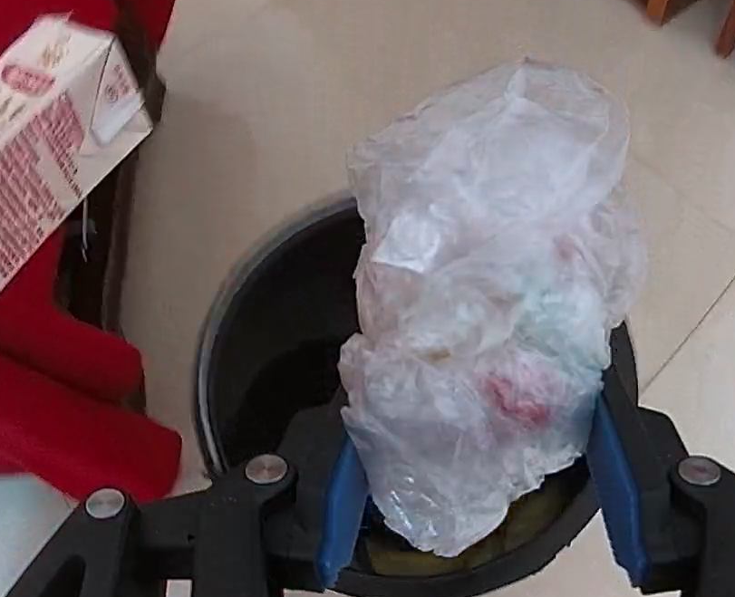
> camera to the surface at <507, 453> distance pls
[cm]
Looks like 8.8 centimetres.
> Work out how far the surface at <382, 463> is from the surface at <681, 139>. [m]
That's roughly 0.692 metres.
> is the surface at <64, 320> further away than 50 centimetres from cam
No
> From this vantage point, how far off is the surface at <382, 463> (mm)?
Estimated at 95 millimetres.
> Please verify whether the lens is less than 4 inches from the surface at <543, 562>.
No
